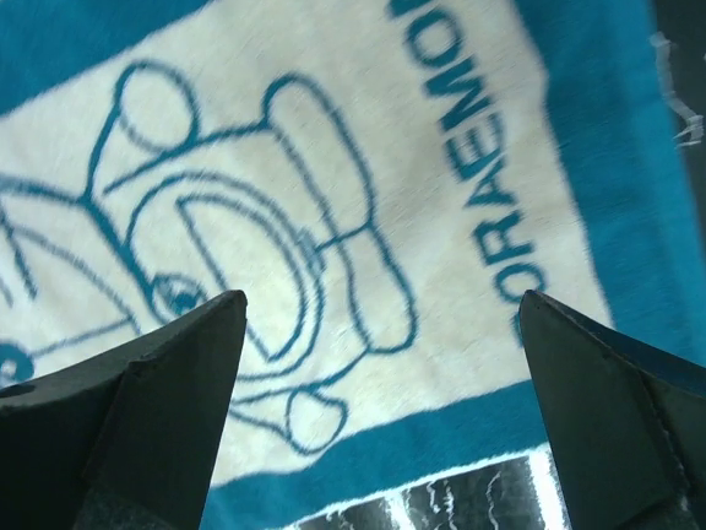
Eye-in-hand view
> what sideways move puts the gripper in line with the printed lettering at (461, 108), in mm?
I'd say 37 millimeters to the right.
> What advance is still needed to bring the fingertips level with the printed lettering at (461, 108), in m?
Estimated 0.113 meters.
